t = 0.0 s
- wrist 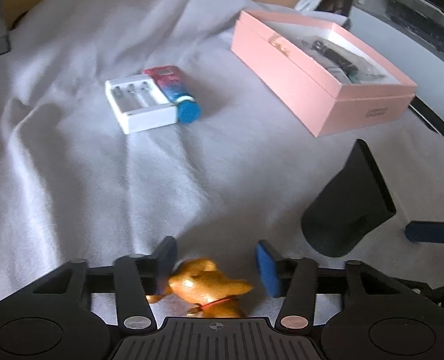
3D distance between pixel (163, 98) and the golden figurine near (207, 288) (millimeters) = 180
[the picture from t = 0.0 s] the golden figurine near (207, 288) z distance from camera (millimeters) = 127
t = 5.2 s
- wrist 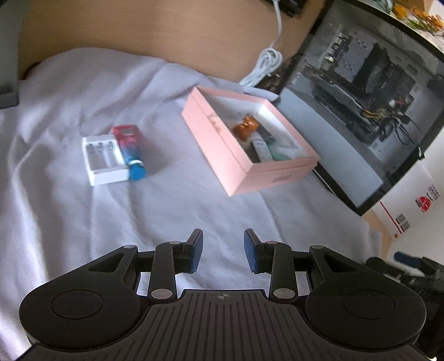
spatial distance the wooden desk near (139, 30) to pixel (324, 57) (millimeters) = 392
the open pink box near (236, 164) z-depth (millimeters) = 279
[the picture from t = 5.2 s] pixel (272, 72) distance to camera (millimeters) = 457
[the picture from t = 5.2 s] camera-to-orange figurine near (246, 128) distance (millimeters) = 357
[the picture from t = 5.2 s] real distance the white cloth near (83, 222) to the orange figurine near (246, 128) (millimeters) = 291
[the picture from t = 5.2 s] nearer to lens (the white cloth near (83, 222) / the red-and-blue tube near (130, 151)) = white cloth
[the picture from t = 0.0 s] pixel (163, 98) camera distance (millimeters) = 239
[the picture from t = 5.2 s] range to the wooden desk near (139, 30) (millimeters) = 276
